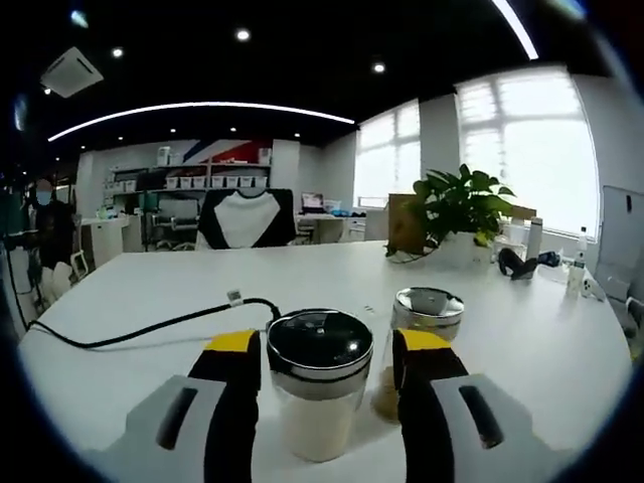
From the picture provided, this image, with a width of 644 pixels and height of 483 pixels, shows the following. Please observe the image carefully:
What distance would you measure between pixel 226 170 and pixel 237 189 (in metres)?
4.009

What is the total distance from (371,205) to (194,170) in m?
3.931

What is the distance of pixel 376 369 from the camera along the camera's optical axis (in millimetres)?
212

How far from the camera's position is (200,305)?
0.325 meters

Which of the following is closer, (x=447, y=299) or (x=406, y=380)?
(x=406, y=380)

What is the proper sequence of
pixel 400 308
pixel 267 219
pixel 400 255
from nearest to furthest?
pixel 400 308 < pixel 400 255 < pixel 267 219

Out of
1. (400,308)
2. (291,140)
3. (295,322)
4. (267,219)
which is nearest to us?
(295,322)

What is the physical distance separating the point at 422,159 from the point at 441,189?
7.439ft

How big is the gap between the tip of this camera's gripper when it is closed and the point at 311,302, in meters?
0.278

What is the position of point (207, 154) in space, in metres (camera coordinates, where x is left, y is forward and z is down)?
(2.829, 4.087, -1.980)

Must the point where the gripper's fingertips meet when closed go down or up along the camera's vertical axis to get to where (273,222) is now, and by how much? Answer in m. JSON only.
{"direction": "up", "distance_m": 0.123}

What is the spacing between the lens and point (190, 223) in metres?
3.543

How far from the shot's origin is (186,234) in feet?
11.465

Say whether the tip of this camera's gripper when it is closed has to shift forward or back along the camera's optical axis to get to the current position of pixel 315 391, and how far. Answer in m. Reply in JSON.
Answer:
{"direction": "back", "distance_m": 0.049}

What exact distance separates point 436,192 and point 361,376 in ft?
2.445

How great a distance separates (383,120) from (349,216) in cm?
185.4

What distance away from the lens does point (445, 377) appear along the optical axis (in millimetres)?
50

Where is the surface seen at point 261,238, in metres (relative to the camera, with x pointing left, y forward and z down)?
(0.296, 0.894, -0.001)

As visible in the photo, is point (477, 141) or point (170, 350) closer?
point (170, 350)

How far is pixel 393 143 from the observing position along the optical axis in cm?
305.8

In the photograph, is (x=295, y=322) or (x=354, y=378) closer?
(x=354, y=378)

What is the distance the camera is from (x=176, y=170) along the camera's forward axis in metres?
3.718

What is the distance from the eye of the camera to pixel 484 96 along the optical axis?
151.2 cm

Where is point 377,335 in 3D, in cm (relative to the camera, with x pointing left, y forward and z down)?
(-7.3, 28.7, 14.3)

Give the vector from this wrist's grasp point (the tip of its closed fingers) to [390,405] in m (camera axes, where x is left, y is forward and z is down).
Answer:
(-0.056, 0.011, 0.092)

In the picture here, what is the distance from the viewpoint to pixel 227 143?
13.959 feet

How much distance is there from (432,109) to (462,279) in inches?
107.16
